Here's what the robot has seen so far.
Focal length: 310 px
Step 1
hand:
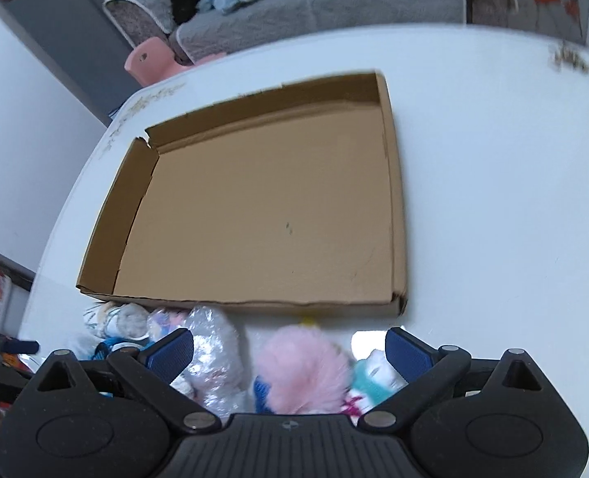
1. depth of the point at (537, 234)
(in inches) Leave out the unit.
7.3
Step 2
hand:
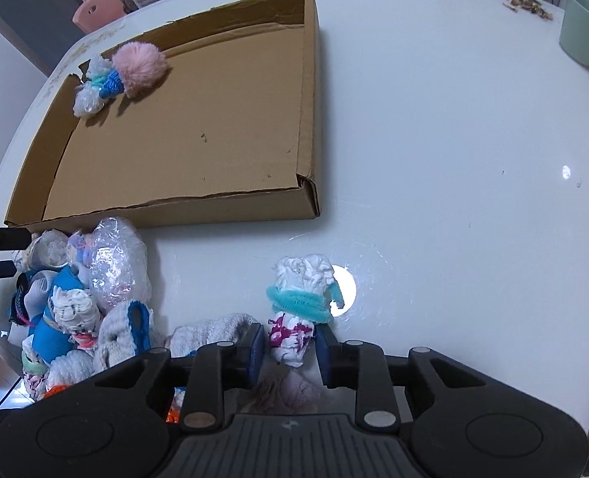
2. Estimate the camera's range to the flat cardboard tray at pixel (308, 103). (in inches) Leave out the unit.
6.5
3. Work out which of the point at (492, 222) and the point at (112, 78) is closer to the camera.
point at (492, 222)
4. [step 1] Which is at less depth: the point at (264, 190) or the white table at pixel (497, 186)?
white table at pixel (497, 186)
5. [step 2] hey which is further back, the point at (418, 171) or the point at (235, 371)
point at (418, 171)
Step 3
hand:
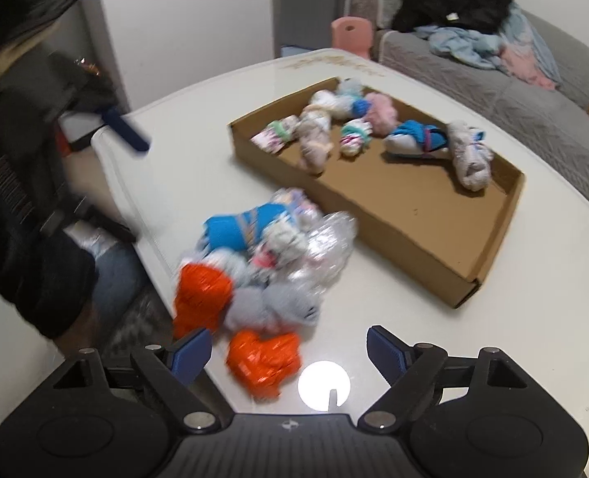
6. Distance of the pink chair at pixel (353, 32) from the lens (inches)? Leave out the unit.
35.8
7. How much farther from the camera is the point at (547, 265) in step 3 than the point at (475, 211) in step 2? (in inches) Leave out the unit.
3.0
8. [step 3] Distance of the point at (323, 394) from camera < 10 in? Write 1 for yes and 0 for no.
1
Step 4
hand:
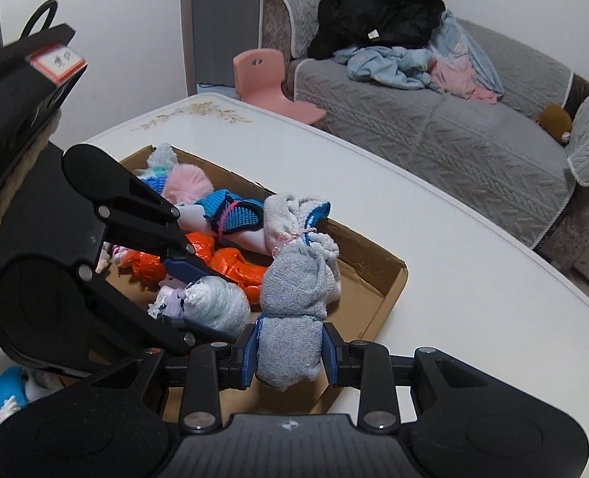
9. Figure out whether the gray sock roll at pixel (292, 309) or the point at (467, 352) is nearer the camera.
gray sock roll at pixel (292, 309)
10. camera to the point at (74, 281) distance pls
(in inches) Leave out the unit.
3.5
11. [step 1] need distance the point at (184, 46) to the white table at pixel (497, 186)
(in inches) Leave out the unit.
39.2
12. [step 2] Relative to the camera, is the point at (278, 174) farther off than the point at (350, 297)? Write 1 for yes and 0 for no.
1
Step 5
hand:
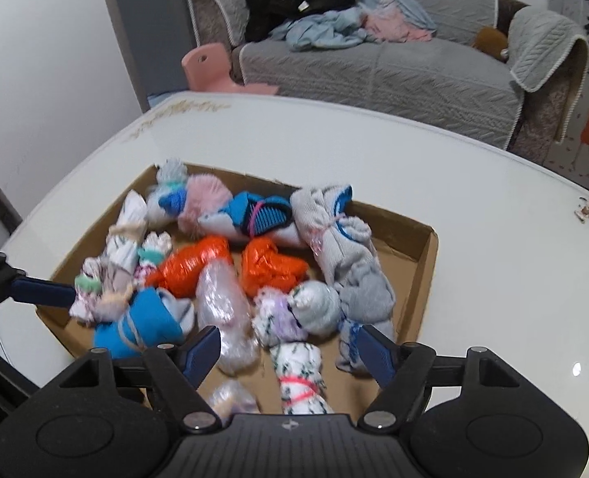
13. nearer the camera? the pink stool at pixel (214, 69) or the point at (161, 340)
point at (161, 340)
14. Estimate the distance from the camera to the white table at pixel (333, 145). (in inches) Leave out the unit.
14.0
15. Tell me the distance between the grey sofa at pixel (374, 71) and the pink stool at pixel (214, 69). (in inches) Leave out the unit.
20.5
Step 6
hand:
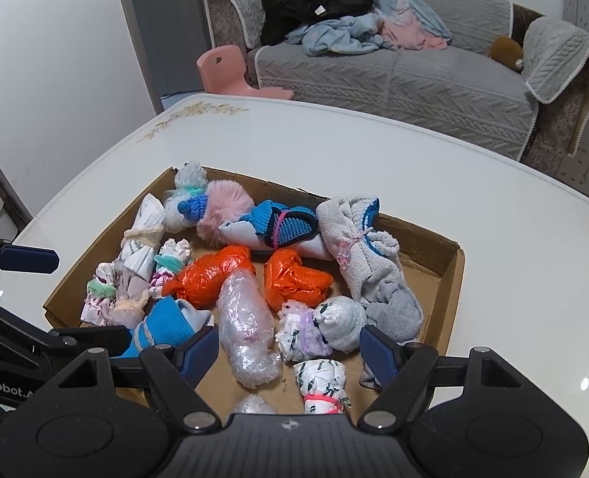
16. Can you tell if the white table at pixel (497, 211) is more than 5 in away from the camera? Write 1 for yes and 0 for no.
1
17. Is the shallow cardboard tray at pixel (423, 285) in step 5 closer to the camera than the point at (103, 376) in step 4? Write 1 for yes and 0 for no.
0
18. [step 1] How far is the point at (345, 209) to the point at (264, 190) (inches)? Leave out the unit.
3.2
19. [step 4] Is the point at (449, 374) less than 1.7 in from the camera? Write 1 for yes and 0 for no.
0
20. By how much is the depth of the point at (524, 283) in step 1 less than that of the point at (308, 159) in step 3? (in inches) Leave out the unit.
5.1
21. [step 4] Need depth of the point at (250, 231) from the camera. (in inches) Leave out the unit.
9.0
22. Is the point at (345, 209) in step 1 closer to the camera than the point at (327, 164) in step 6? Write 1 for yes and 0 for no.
1
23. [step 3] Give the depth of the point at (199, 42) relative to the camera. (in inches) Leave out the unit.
37.4
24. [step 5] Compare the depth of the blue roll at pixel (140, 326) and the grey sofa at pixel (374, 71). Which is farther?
grey sofa
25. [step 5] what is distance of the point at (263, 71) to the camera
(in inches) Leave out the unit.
37.5
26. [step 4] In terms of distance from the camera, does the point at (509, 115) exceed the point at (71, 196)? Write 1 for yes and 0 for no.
1
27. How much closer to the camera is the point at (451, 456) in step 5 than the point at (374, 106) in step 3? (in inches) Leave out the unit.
12.0
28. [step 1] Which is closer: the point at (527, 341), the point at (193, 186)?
point at (527, 341)
